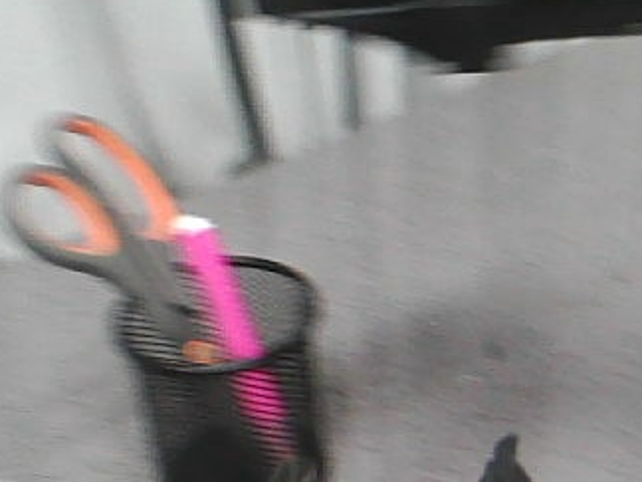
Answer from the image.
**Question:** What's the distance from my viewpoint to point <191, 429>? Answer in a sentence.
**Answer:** In camera coordinates, point <191, 429> has a depth of 407 mm.

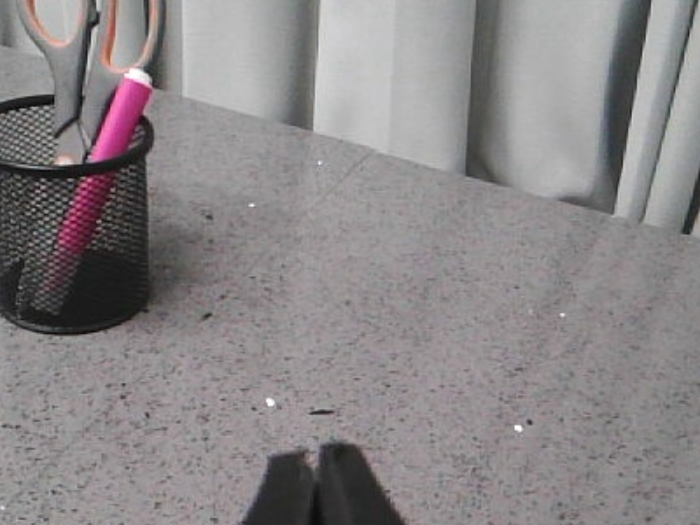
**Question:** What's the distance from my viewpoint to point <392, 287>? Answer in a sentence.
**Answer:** In camera coordinates, point <392, 287> has a depth of 511 mm.

